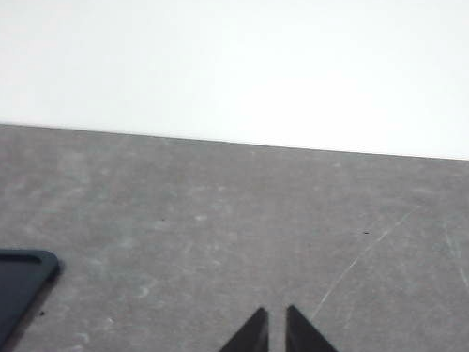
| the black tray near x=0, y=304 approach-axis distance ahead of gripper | 16.8 cm. |
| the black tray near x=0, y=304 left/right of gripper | Left. |
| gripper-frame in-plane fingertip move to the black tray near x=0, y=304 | Left 20.5 cm, down 10.1 cm. |
